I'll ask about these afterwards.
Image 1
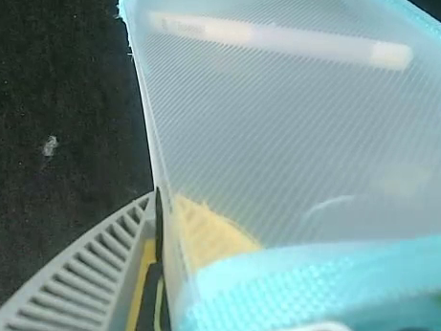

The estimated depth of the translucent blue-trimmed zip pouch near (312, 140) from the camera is 17.4 cm.
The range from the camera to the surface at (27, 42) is 23.5 cm.
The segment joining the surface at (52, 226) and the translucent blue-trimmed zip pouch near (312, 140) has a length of 16.5 cm.
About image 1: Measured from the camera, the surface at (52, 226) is 25.6 cm away.
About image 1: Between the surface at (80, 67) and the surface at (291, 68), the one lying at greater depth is the surface at (80, 67).
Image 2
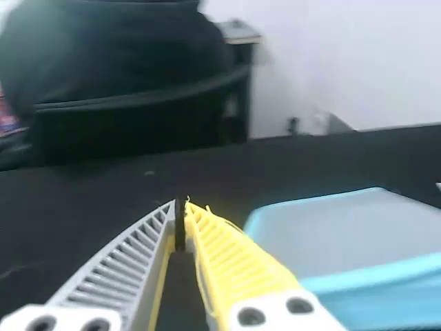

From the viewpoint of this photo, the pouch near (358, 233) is 33.4 cm away.
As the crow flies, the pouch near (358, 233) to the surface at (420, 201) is 11.0 cm.
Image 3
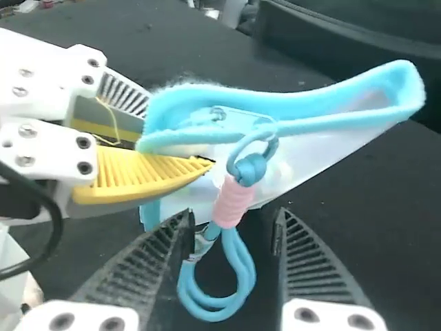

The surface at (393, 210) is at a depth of 33.0 cm.
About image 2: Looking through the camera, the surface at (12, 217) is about 39.8 cm away.
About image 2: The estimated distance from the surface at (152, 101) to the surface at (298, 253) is 31.7 cm.
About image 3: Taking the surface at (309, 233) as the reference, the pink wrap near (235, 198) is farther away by 3.6 cm.
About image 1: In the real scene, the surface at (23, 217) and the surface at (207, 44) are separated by 14.8 cm, point to point.
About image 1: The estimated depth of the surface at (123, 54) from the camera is 24.0 cm.
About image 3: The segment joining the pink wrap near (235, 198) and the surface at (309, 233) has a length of 4.5 cm.
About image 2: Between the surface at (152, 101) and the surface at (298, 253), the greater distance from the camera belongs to the surface at (152, 101).
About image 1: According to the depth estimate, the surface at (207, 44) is 21.0 cm from the camera.
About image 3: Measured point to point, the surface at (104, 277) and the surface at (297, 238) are 6.6 cm apart.
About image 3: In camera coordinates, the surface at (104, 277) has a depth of 9.2 cm.
